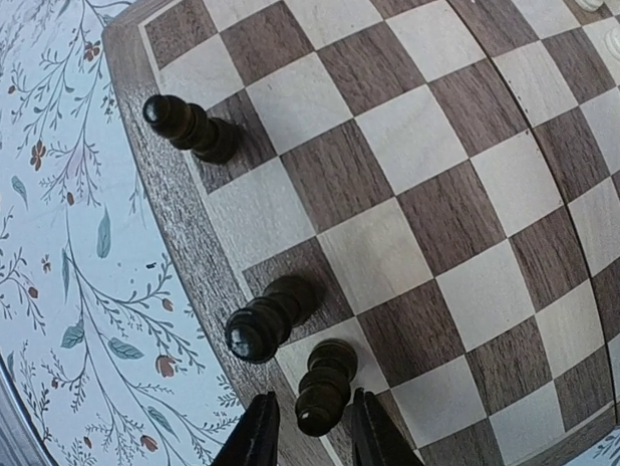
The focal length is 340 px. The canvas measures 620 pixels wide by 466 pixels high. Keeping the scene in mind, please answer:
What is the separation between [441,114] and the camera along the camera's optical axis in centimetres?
10.8

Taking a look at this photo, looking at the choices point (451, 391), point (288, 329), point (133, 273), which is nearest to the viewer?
point (288, 329)

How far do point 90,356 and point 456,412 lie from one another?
18.7cm

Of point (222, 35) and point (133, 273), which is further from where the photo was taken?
point (133, 273)

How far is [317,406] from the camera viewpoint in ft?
0.251

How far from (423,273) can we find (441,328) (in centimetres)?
2.1

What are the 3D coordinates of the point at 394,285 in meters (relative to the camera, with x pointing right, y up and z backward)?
(0.028, -0.018, -0.111)

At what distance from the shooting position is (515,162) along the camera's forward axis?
104 millimetres

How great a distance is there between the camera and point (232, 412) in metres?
0.146

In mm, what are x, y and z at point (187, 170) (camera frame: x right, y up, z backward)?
(-47, 24, -123)

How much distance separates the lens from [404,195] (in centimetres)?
11.1

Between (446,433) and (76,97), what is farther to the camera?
(76,97)

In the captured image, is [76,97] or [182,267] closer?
[182,267]

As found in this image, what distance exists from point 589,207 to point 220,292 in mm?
144

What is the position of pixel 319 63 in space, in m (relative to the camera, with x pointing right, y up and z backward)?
(0.004, 0.062, -0.115)

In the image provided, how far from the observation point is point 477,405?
10.6 cm

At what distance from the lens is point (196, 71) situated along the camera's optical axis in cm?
12.2

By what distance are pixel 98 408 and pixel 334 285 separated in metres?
0.166

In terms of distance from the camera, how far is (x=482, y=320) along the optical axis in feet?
0.350

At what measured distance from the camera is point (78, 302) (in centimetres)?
16.0

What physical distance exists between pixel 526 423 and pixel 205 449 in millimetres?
153

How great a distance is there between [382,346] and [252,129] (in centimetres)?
9.0

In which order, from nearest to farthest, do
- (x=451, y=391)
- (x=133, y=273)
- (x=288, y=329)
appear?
(x=288, y=329) < (x=451, y=391) < (x=133, y=273)
